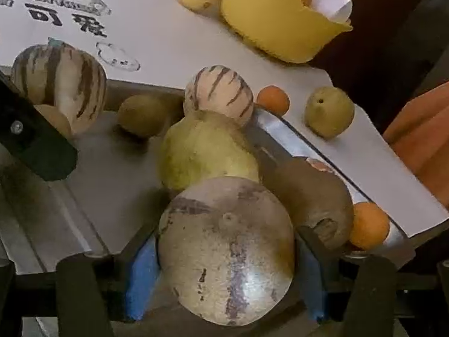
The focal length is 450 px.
Q: A robot computes the horizontal offset from the large pale fruit seen at (226, 249) to the small fruit seen at (330, 110) in image pixels, with x increasing rightward. Is that offset positive or negative?
A: Positive
Q: Would moving the small fruit seen at (330, 110) leftward in the camera view bring it horizontally closer to the large pale fruit seen at (226, 249)?
A: Yes
Q: If the arm drove the camera straight at either of the large pale fruit seen at (226, 249) or the small fruit seen at (330, 110) at the same speed, which would leave more time to stop before impact?
A: The small fruit
Q: By the rule that equal-sized things look smaller with distance, which of two equal-sized objects at these positions would seem smallest, the small fruit seen at (330, 110) or the large pale fruit seen at (226, 249)?
A: The small fruit
Q: If the photo is revealed on screen with a downward wipe, which of the small fruit seen at (330, 110) or the large pale fruit seen at (226, 249) shows up first?
A: The small fruit
